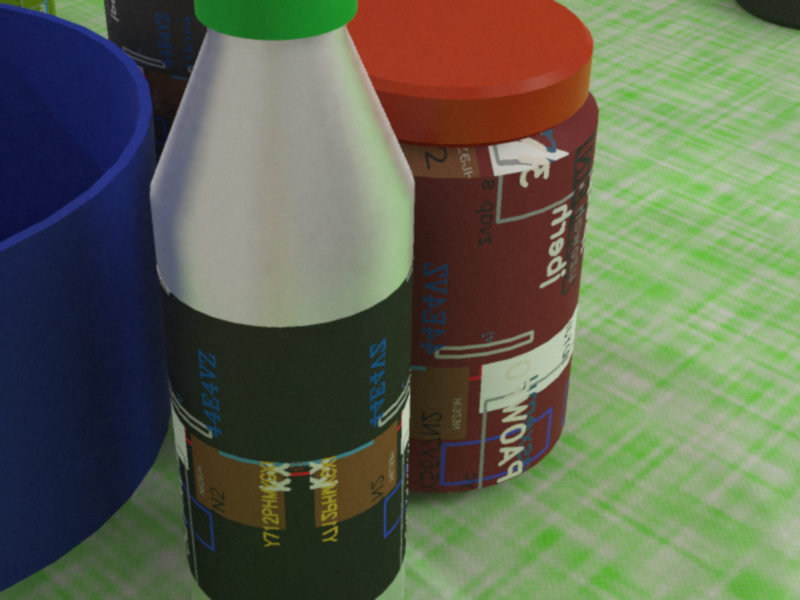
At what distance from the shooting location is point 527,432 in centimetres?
35.1

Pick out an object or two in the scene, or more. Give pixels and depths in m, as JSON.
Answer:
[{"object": "jar", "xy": [487, 221], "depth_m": 0.306}]

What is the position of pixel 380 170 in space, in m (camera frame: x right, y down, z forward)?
(-0.004, -0.025, 0.253)

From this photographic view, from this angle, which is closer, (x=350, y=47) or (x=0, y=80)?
(x=350, y=47)

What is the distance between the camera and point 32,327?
0.298m

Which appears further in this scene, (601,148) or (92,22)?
(92,22)

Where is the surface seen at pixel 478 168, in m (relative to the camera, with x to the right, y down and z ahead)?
(0.018, -0.030, 0.299)

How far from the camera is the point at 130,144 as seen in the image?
322mm

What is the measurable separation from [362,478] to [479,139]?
0.261ft

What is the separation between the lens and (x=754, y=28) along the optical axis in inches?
24.83

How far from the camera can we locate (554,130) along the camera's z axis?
308 millimetres

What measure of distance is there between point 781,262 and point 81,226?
0.259 meters

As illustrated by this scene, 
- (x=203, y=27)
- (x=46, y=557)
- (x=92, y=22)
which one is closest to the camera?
(x=46, y=557)

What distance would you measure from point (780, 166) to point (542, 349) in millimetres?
221

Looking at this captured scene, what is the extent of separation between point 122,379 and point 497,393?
0.095 metres

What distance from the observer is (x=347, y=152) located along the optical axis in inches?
9.68

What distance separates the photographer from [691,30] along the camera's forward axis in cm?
62.7

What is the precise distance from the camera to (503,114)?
0.967 feet
